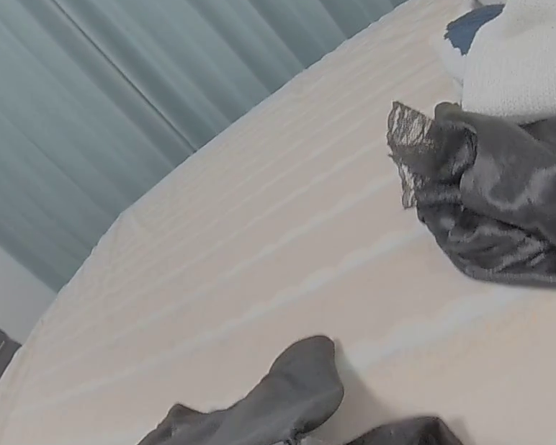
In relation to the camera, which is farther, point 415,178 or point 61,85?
point 61,85

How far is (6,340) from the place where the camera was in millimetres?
1891

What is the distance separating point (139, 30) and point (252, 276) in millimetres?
1340

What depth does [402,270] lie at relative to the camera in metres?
0.210

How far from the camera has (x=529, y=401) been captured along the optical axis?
11.2 centimetres

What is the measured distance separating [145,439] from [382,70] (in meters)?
0.546

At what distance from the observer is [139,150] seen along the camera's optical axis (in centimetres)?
158.1

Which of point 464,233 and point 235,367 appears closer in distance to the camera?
point 464,233

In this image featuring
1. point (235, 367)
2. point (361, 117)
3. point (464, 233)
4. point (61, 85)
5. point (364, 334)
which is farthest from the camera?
point (61, 85)

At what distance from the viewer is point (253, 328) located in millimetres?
266

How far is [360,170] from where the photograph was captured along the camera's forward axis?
0.338m

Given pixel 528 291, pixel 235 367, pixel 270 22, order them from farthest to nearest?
pixel 270 22, pixel 235 367, pixel 528 291

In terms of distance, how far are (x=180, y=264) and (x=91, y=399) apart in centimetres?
20.3

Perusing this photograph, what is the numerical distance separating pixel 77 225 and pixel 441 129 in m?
2.069

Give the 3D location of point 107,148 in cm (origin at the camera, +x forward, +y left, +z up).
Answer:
(159.8, 76.8, 34.0)

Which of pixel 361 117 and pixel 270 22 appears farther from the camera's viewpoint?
pixel 270 22

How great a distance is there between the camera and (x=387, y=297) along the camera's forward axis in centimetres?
20.3

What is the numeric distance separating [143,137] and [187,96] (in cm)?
28.1

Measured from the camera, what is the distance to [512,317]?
14.2 centimetres

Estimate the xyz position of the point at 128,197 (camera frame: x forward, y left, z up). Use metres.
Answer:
(1.733, 0.719, 0.125)

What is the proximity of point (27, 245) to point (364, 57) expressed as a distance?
2.213 m

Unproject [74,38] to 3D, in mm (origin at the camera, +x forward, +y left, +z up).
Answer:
(1323, 815, 750)

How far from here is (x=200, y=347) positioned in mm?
295
